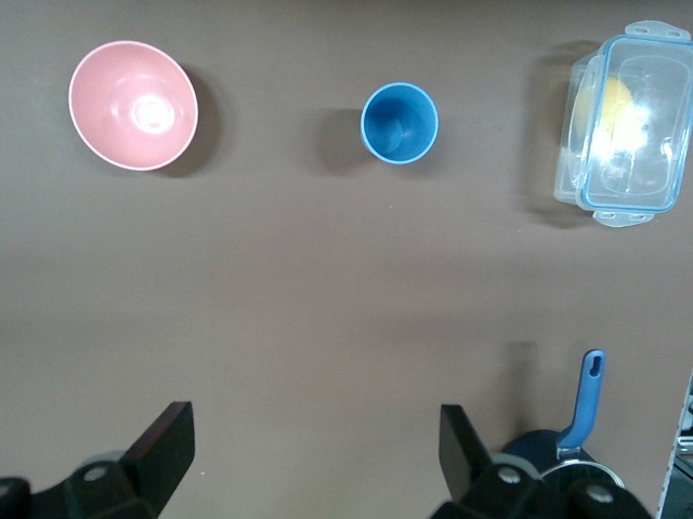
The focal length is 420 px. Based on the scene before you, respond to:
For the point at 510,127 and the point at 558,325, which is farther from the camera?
the point at 558,325

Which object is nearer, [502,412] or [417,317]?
[417,317]

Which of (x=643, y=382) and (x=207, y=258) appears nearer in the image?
(x=207, y=258)

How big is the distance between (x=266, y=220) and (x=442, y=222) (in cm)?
23.6

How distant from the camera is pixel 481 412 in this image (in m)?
0.641

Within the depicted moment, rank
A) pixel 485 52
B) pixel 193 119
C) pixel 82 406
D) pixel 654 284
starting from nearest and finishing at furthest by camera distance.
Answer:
pixel 193 119 < pixel 485 52 < pixel 82 406 < pixel 654 284

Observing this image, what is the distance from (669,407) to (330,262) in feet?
1.991

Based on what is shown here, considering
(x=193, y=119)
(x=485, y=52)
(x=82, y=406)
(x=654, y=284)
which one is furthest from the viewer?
(x=654, y=284)

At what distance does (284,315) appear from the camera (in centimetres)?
57.5

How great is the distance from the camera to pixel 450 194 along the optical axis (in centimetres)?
56.6

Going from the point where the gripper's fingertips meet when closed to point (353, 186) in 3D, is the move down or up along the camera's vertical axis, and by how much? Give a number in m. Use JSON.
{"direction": "up", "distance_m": 0.158}

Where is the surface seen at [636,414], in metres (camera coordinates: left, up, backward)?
(-0.466, -0.250, -0.673)

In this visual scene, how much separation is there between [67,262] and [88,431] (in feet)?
0.797

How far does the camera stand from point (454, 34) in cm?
52.5

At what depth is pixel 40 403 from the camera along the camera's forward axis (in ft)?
1.849

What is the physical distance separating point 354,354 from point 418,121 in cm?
32.4

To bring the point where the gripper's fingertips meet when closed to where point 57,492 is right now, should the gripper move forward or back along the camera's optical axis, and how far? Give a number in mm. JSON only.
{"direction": "back", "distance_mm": 60}

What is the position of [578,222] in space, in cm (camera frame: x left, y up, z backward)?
(-32.8, 5.6, -59.5)

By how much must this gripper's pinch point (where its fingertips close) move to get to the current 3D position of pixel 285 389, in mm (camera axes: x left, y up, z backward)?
(81, -124, -435)

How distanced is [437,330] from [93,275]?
1.543ft

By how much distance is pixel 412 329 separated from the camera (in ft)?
1.969

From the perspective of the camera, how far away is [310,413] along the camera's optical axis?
61.0 cm

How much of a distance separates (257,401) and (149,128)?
39.0 cm

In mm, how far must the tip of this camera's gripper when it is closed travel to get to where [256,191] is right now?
417

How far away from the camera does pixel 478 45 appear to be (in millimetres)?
531

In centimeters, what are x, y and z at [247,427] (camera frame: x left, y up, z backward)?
(14.7, -24.2, -60.4)

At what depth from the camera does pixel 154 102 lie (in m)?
0.496
